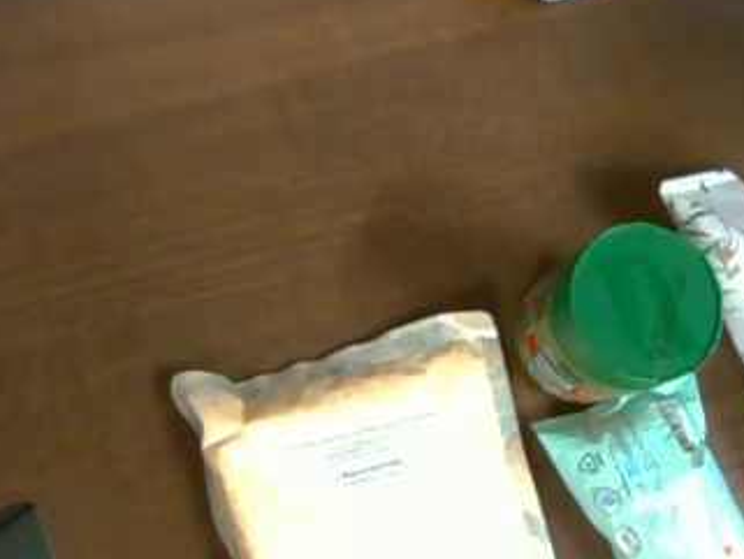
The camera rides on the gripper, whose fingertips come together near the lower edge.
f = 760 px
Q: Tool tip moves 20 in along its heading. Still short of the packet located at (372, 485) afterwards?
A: Nope.
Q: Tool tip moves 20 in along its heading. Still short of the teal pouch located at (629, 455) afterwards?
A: Nope.
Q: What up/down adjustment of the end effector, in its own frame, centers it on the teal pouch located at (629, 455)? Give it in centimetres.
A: 14.7 down
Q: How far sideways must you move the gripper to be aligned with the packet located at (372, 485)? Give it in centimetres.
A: 2.4 to the left
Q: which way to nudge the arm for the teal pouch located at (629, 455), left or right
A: right
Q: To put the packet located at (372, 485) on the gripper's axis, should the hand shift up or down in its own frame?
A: down
